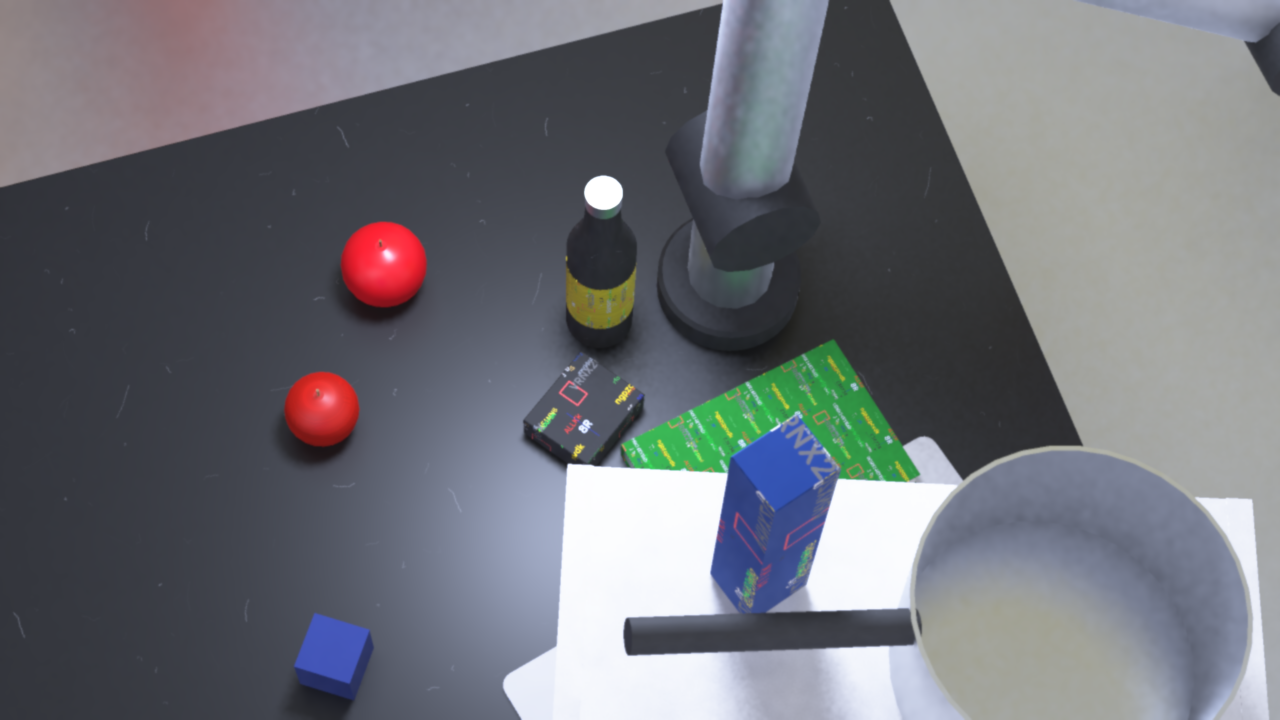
i need the depth for the block seen at (334, 656)
Roughly is fine. Write numbers in words.
one hundred eighty-five centimetres
Depth to the box seen at (583, 412), please. Roughly is fine. Write numbers in words.
one hundred ninety-seven centimetres
Can you tell how far the surface at (833, 559) is from the camera? Roughly is fine. Write numbers in words.
one hundred forty-four centimetres
The surface at (383, 80) nearer to the lens than the pot seen at (1036, 601)?
no
Do you think the surface at (756, 397) or the surface at (831, 626) is closer to the camera?
the surface at (831, 626)
How long would a straight line from the pot seen at (1036, 601) to the block seen at (334, 656) be? Roughly is fine. Write numbers in words.
sixty-six centimetres
Tell me the distance between the box seen at (583, 412) and the surface at (383, 80). Roughly is fine. Write numbers in words.
one hundred seventeen centimetres
depth from camera for the surface at (387, 256)
Roughly is fine. Write numbers in words.
one hundred ninety-eight centimetres
